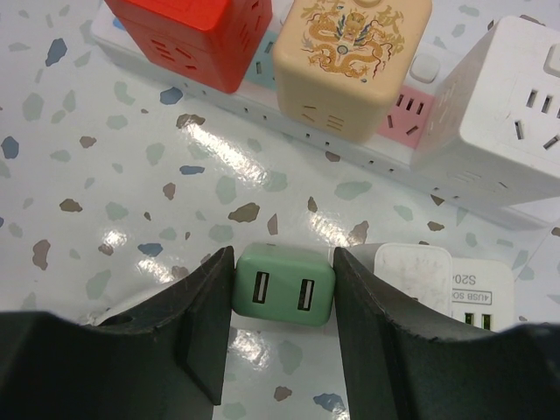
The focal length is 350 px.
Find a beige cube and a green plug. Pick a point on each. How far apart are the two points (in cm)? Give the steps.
Beige cube: at (343, 54), depth ≈ 14.0 cm
Green plug: at (284, 283), depth ≈ 13.0 cm
Gap across the image ≈ 9.5 cm
Depth gap = 14.0 − 13.0 = 1.0 cm
Straight-line distance = √(gap across the image² + depth gap²) = √(9.5² + 1.0²) = 9.6 cm
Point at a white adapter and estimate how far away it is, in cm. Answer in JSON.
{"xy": [488, 146], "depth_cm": 13.5}
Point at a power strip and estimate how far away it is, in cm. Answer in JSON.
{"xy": [381, 155], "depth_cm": 19.7}
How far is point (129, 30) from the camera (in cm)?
17.2
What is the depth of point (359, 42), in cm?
14.0
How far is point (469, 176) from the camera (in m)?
0.17
